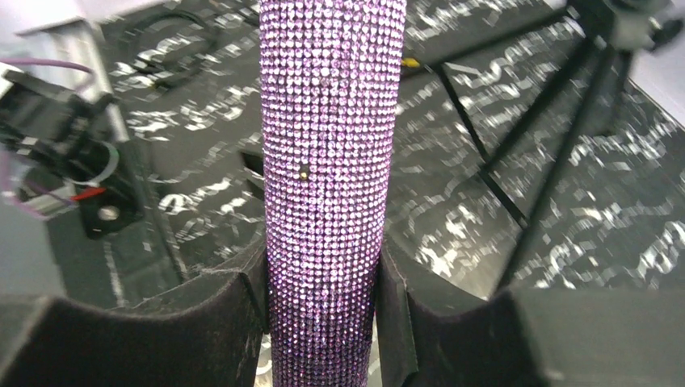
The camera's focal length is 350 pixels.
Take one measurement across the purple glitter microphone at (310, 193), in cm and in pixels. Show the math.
Actual span ≈ 3.6 cm
Edges: (265, 193), (386, 193)
Span in pixels = 386 - 265 = 121 px
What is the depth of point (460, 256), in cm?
42.8
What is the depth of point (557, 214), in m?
0.452
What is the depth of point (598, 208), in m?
0.455
